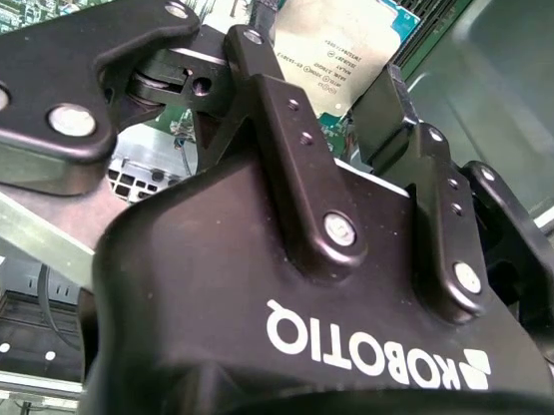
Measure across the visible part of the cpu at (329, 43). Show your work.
Physical span ≈ 4.0 cm
Endpoints: (280, 10), (377, 75)
Span in pixels = √((377 − 280)² + (75 − 10)²) = 117 px
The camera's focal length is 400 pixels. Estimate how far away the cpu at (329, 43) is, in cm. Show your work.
Depth = focal length × physical span / span in pixels = 400 × 4.0 / 117 = 13.7 cm
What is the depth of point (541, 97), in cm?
17.2
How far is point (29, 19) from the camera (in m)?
0.24
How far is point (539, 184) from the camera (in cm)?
15.5
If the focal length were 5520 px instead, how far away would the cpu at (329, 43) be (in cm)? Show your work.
Depth = focal length × physical span / span in pixels = 5520 × 4.0 / 117 = 188.7 cm
